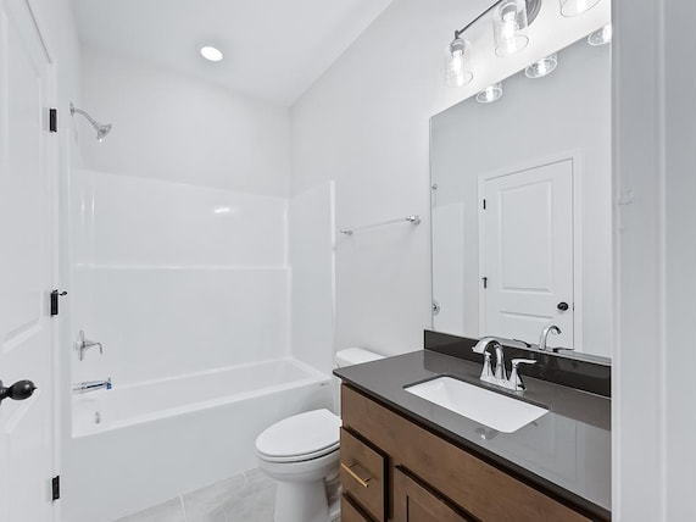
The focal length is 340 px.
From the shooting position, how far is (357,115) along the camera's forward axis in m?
2.14

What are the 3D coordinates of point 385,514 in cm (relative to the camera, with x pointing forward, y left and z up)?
(102, -12, -77)

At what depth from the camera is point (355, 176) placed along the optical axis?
2.18 metres

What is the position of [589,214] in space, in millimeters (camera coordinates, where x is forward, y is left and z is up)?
(1081, -782, 152)

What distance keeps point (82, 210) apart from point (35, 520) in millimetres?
1751

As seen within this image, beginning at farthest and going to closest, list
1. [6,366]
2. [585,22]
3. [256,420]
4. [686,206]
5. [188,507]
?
[256,420] → [188,507] → [585,22] → [6,366] → [686,206]

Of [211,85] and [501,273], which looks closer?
[501,273]

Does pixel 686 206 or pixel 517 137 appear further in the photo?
pixel 517 137

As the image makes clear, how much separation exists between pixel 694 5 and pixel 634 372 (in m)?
0.41

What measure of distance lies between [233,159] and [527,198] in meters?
2.35

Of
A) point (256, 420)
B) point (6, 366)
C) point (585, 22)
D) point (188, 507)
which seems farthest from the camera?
point (256, 420)

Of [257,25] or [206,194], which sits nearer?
[257,25]

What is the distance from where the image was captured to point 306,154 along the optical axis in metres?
2.79

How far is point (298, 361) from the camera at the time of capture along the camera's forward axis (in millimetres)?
2858

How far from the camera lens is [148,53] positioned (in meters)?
2.34

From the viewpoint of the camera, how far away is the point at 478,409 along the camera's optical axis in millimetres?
1139

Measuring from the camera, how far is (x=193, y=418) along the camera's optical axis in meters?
1.90

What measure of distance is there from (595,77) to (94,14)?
2601 mm

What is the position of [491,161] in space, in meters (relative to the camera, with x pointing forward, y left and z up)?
(1.38, -0.59, 0.41)

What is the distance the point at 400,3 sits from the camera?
5.83 ft

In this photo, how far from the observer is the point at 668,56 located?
0.37 meters

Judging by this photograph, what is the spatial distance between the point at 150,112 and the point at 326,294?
6.04ft

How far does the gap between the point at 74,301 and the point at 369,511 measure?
73.4 inches
